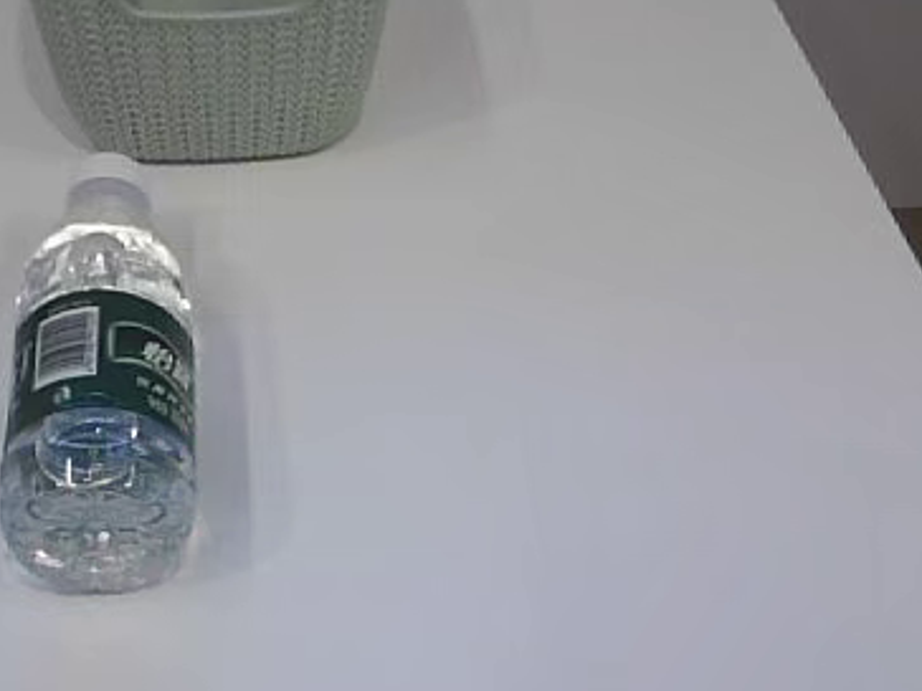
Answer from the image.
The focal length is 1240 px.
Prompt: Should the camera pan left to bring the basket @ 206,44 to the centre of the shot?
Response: Yes.

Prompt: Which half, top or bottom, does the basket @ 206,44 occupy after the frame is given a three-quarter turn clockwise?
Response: Bottom.

